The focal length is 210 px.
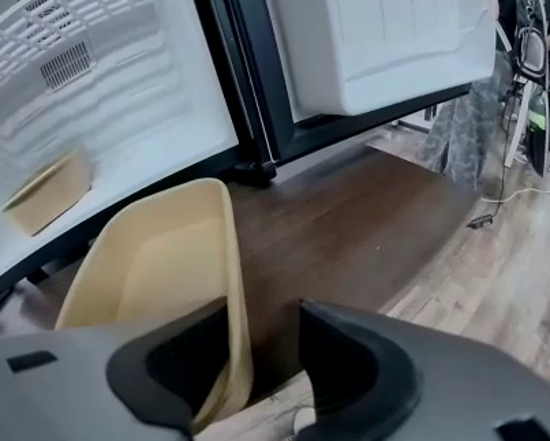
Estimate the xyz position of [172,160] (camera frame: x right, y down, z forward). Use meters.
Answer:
(-0.104, -0.060, 0.189)

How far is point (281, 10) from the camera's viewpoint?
3.97 inches

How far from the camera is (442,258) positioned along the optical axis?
0.117 m

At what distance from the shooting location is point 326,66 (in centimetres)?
10.7

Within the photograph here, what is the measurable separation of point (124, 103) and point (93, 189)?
19.4 centimetres

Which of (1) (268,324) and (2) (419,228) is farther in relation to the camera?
(2) (419,228)

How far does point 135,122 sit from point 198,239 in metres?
0.305

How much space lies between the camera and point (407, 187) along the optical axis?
0.561 feet

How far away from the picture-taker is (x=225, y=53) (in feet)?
0.411

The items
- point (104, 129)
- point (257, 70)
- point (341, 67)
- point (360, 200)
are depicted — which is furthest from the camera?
point (104, 129)

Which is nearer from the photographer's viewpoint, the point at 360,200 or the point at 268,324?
the point at 268,324

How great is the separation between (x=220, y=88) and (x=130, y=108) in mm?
241

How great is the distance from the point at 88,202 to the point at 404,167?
339 mm

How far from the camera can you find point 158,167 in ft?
0.609

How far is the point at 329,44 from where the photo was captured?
3.71 inches

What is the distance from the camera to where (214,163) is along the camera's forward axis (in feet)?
0.669

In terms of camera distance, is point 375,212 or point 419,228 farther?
point 375,212

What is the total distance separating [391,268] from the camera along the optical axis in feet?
0.407

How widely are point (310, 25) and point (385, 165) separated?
15.7 cm

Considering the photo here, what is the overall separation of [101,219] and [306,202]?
0.208 meters

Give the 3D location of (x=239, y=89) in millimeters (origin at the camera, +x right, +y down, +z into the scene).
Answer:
(-28, -103, 142)

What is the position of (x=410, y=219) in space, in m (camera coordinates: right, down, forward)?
(0.106, 0.001, 0.147)

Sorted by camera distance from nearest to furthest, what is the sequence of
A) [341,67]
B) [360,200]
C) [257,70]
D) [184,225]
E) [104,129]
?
[341,67] → [257,70] → [184,225] → [360,200] → [104,129]
